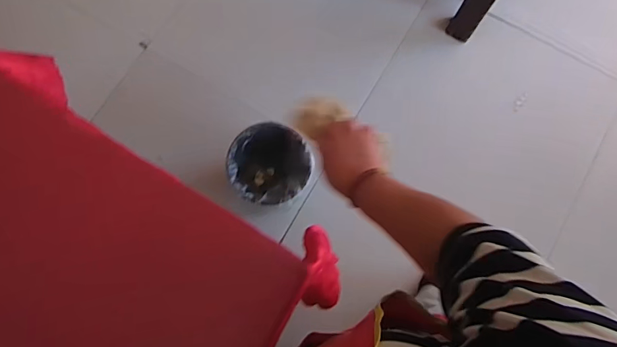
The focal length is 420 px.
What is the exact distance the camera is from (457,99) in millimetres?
1581

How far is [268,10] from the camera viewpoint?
1673 millimetres

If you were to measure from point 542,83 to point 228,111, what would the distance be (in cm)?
117.2

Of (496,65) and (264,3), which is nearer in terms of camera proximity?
(496,65)

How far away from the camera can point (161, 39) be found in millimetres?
1509

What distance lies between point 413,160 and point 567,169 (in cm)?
55.3

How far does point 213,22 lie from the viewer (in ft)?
5.241

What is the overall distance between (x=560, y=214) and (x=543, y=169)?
0.189 m

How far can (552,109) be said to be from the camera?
1.463 m

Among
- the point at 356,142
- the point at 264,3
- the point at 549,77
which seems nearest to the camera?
the point at 356,142

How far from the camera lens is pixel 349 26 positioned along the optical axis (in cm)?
167.5

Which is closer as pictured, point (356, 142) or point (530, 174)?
point (356, 142)

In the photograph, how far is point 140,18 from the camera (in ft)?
4.769

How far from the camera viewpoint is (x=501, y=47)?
145.6 cm

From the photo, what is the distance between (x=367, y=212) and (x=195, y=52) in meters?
1.261

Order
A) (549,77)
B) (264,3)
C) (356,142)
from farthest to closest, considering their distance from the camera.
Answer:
(264,3) > (549,77) > (356,142)

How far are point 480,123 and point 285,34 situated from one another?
847mm

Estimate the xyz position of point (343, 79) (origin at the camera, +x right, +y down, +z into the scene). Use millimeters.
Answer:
(146, -395, 1746)

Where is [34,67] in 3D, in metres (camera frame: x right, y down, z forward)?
(-0.526, -0.203, 0.797)

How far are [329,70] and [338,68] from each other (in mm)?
39

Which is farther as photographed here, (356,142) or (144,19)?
(144,19)

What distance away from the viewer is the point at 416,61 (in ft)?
5.250

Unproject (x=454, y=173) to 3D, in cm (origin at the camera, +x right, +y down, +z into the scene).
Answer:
(58.9, 0.1, 167.6)
